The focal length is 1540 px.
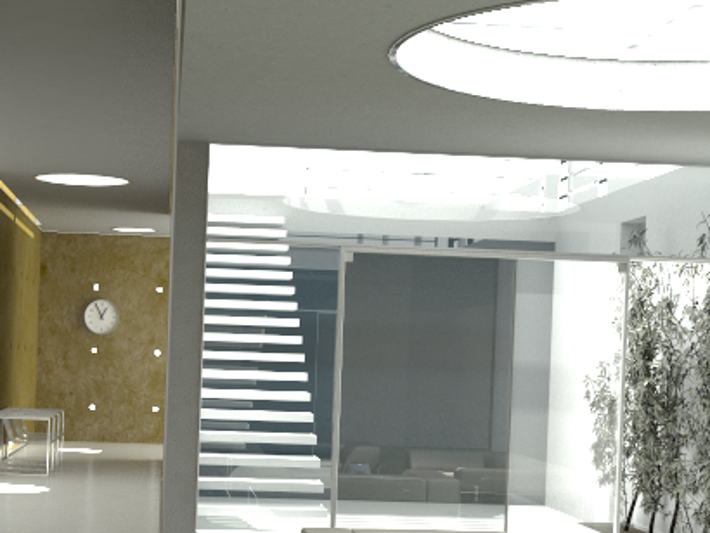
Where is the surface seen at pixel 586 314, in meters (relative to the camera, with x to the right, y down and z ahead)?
(1.42, 0.30, 9.53)

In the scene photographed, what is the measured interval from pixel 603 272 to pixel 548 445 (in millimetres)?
1118

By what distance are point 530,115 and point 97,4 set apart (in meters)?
2.43

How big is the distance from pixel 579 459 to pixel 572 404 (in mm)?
344

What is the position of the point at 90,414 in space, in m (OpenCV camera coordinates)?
(-4.17, 2.33, 23.98)

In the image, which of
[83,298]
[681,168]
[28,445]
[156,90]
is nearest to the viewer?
[681,168]

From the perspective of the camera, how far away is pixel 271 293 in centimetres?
934

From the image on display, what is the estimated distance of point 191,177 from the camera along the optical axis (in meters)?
9.32

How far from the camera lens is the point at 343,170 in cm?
943

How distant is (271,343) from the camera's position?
30.6 ft

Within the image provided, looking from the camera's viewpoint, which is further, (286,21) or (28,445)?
(28,445)

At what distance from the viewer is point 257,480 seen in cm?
926

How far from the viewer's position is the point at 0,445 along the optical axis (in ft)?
60.7

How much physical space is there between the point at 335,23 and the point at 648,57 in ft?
7.53

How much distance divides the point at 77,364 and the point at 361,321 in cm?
1535

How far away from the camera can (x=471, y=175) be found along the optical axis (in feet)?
31.3

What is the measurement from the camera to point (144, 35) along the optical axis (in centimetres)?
922

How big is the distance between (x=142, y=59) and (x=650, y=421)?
4639 mm

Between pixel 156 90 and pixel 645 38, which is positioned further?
pixel 156 90

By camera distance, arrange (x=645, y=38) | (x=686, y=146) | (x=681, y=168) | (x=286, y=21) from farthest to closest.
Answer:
(x=681, y=168), (x=686, y=146), (x=645, y=38), (x=286, y=21)

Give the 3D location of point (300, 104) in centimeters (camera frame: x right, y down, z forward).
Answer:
(-28, -82, 790)

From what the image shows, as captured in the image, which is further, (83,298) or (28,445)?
(83,298)

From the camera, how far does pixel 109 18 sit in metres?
8.78
